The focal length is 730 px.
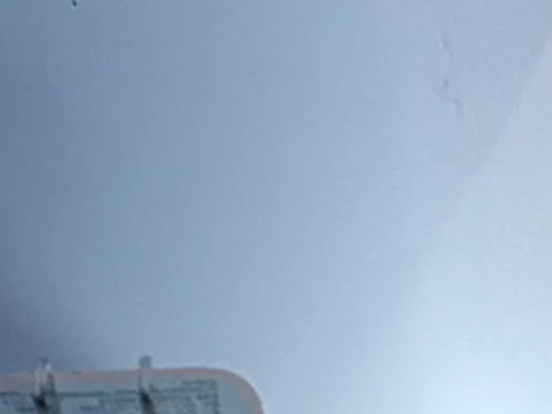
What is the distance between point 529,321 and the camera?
29.26 inches

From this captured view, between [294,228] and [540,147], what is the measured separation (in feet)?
0.922

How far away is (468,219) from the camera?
744mm

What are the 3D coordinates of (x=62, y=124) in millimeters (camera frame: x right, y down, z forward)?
(-217, -83, 717)

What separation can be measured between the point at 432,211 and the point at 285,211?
0.151m

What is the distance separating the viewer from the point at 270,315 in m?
0.722

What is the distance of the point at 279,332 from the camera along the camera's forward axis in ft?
2.369

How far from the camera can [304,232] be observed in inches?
28.74

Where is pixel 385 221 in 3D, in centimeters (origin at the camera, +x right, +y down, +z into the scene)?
(11.1, 1.6, 73.7)

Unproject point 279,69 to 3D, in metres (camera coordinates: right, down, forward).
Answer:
(0.004, -0.140, 0.738)

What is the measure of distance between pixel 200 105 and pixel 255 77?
2.49 inches

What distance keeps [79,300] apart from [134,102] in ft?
0.682

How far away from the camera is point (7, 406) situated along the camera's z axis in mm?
91

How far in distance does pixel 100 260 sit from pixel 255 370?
0.623 ft

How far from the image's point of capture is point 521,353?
0.740 meters

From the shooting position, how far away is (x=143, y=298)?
71.4 centimetres

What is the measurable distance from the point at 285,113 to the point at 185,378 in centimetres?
65.0

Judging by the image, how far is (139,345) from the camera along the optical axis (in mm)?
711
